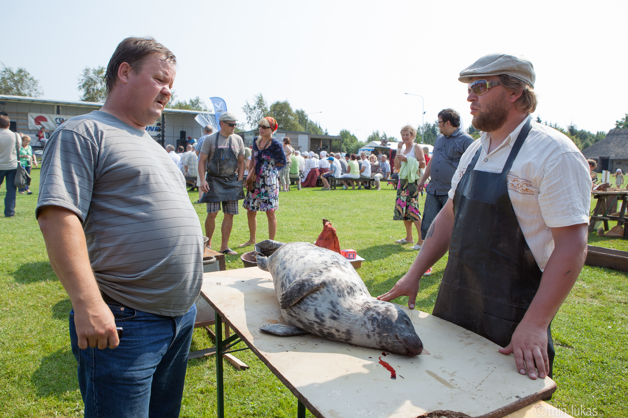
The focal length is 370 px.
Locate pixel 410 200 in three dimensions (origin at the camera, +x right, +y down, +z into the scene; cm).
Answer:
(190, -16, 723)

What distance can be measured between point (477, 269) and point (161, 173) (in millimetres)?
1675

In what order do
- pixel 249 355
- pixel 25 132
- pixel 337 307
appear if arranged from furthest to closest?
pixel 25 132
pixel 249 355
pixel 337 307

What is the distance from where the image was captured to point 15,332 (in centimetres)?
395

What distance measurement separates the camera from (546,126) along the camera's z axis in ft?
5.91

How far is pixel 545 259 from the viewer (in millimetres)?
1795

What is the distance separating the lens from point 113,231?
159 centimetres

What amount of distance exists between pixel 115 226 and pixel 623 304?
6243mm

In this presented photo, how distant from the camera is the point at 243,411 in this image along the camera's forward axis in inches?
119

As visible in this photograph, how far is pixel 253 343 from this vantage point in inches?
71.9

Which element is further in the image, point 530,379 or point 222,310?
point 222,310

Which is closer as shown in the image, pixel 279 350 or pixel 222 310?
pixel 279 350

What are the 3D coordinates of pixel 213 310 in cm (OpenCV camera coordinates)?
(-108, 109, 394)

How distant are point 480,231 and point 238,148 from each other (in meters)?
5.26

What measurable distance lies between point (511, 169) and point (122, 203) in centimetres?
184

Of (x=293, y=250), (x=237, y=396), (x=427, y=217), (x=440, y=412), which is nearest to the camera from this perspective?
(x=440, y=412)

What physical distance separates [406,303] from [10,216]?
34.4ft

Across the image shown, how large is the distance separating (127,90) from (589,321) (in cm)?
539

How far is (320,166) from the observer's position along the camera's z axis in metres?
20.9

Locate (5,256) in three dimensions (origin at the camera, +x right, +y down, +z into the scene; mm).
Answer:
(-5376, 823, 6398)

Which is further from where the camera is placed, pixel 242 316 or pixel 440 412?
pixel 242 316

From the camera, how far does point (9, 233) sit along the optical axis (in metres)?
7.92

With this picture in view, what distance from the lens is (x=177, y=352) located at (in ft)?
6.49
